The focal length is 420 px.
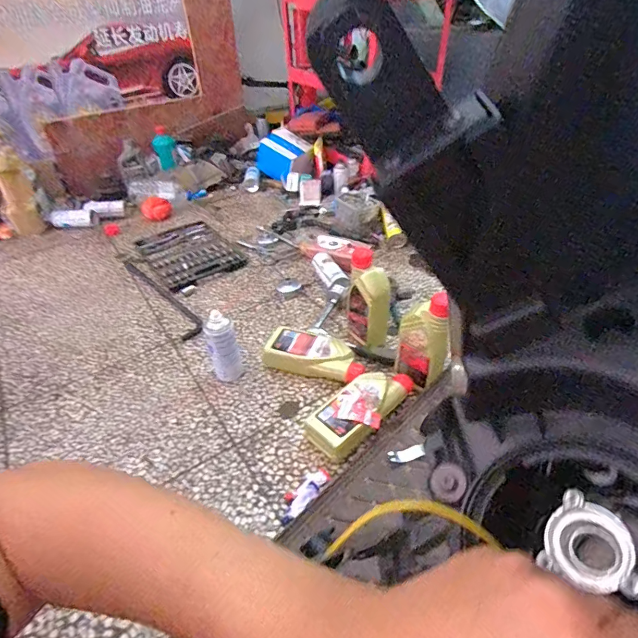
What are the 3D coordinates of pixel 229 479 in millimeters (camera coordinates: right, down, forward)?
(-168, 302, 789)

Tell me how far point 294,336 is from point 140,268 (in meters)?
0.66

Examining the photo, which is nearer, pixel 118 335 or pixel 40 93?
pixel 118 335

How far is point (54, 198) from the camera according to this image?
169.4 centimetres

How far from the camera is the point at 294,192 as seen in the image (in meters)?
1.75

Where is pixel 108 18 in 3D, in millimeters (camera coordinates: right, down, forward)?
(-816, -1163, 1624)

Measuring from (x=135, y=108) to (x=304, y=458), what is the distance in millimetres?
1667

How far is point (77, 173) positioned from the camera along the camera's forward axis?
175.6 centimetres

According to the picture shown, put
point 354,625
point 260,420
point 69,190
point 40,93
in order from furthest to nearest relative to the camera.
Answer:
point 69,190 > point 40,93 > point 260,420 > point 354,625

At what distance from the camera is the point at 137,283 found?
1292mm

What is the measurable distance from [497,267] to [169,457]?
2.609 ft

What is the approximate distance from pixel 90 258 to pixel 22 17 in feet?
3.55

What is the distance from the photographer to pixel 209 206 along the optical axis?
1.70m

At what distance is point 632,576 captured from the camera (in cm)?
19.7

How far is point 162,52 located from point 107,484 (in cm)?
201.3

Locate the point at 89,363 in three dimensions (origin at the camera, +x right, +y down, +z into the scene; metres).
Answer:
(-0.568, 0.110, 1.040)

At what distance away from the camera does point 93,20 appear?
1.71 metres

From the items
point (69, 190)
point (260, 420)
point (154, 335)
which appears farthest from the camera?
point (69, 190)

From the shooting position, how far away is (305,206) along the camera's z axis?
1.63 metres

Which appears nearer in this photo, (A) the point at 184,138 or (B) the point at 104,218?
(B) the point at 104,218

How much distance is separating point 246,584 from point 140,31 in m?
2.08

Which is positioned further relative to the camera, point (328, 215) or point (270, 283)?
point (328, 215)

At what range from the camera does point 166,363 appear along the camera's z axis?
1.03 meters
